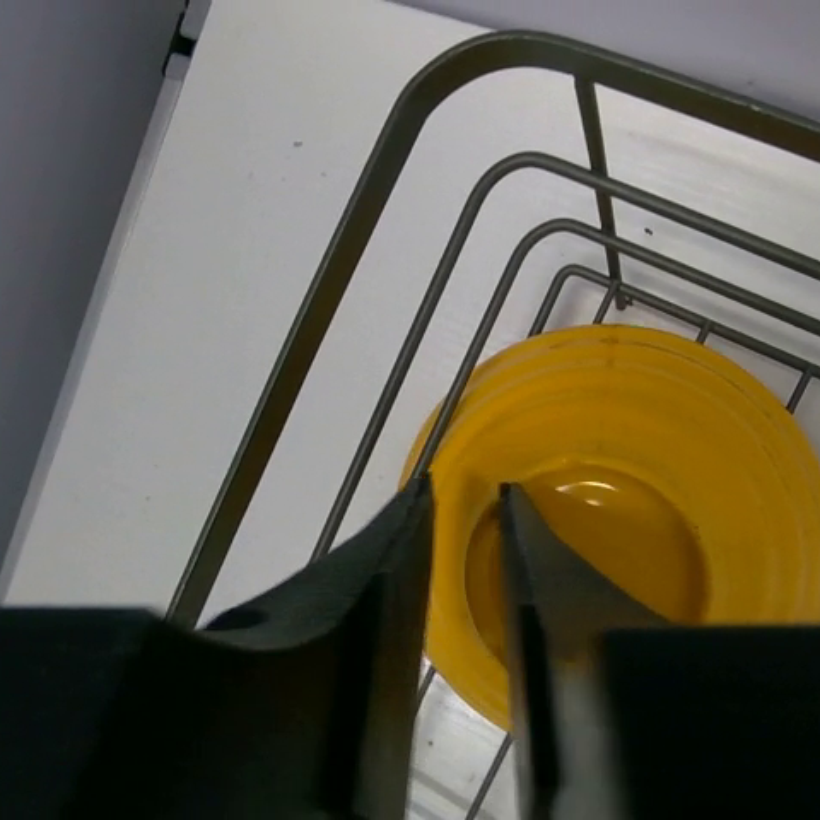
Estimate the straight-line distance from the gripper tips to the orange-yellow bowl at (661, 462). 5.0cm away.
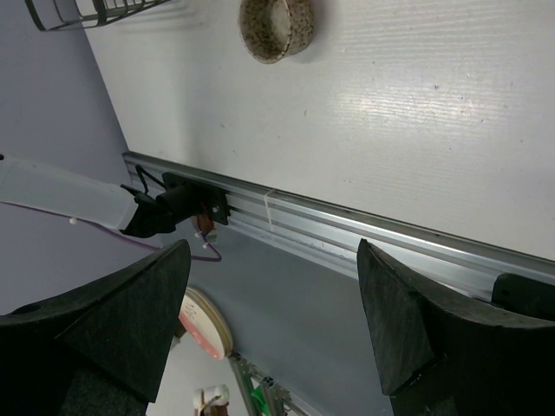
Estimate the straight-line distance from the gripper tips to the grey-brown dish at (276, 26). 28.8cm away.
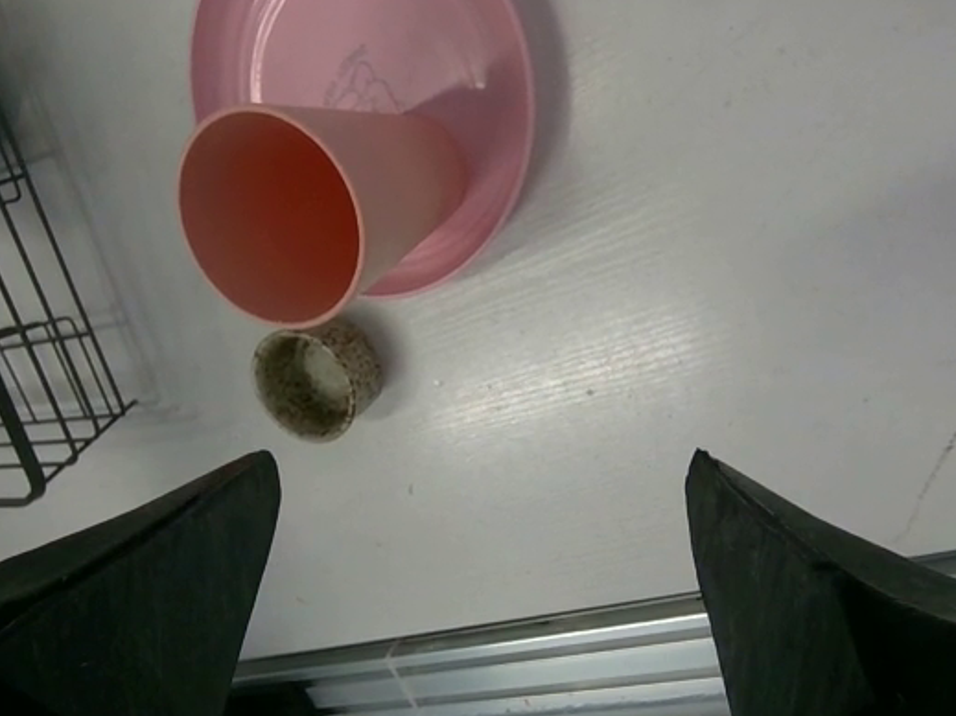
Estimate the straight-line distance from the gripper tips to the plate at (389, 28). 29.5cm away.
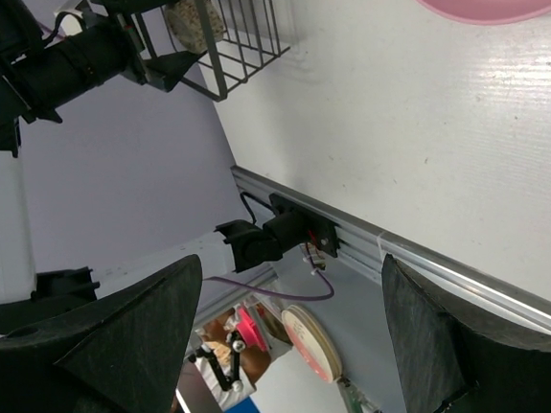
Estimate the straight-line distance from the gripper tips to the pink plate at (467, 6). 20.6cm away.
